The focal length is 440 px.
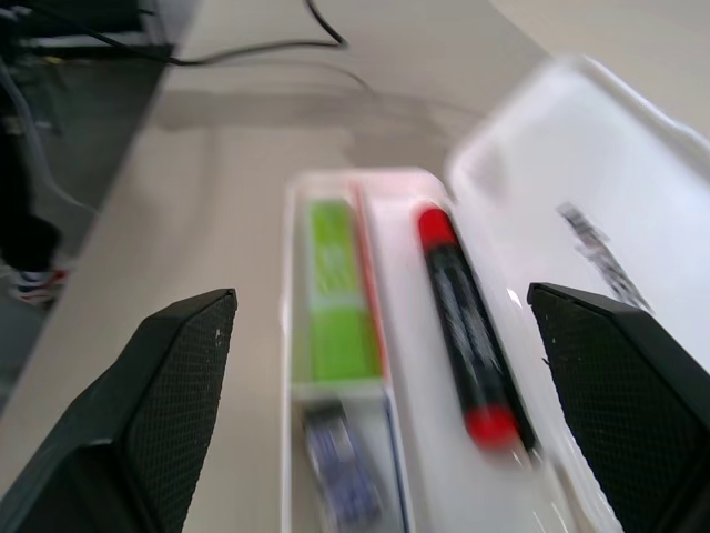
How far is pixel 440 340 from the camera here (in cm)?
20.7

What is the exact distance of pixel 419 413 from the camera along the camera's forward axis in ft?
0.59

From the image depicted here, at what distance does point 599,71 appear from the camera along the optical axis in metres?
0.20

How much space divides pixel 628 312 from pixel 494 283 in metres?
0.14

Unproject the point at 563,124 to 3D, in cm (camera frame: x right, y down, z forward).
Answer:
(10.3, -6.7, 20.9)

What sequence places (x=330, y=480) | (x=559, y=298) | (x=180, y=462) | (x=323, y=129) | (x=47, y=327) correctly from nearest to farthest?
(x=180, y=462) → (x=559, y=298) → (x=330, y=480) → (x=47, y=327) → (x=323, y=129)

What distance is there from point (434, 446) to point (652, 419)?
11.9cm

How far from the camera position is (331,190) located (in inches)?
10.03

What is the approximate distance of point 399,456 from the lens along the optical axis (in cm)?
16.1

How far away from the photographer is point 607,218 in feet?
0.58

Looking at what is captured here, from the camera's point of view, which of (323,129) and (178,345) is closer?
(178,345)

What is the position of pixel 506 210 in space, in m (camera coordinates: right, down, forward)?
(0.082, -0.028, 0.226)

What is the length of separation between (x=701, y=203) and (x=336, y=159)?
21.5 cm

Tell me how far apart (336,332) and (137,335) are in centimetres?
12.0

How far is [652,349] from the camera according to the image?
0.218 feet

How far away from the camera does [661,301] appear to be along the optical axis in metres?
0.15

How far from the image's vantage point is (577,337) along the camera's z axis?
0.272ft

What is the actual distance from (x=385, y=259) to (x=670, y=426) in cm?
18.6

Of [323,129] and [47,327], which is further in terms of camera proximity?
[323,129]

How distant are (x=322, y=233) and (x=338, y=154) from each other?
0.11 m

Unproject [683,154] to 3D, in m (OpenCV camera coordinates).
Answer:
(0.125, -0.041, 0.161)

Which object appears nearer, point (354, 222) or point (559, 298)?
point (559, 298)

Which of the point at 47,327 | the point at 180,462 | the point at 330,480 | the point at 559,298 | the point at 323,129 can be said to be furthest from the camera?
the point at 323,129
